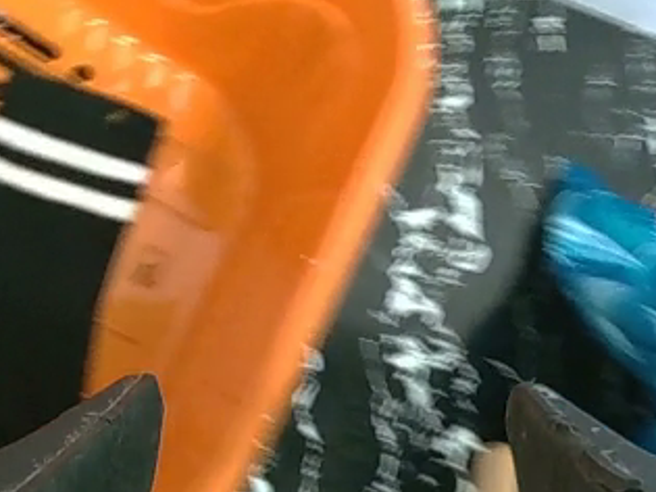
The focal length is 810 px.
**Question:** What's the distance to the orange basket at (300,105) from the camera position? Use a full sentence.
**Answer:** Measured from the camera, the orange basket at (300,105) is 14.1 inches away.

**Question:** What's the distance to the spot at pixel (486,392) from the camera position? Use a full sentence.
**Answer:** Measured from the camera, the spot at pixel (486,392) is 17.7 inches away.

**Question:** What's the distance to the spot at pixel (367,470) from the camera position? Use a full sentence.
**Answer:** Measured from the camera, the spot at pixel (367,470) is 16.1 inches away.

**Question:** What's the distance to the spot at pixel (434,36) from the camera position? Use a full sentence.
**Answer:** Measured from the camera, the spot at pixel (434,36) is 20.3 inches away.

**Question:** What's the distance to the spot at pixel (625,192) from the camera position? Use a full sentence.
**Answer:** Measured from the camera, the spot at pixel (625,192) is 21.3 inches away.

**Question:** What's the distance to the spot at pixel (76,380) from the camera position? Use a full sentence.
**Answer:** Measured from the camera, the spot at pixel (76,380) is 13.8 inches away.

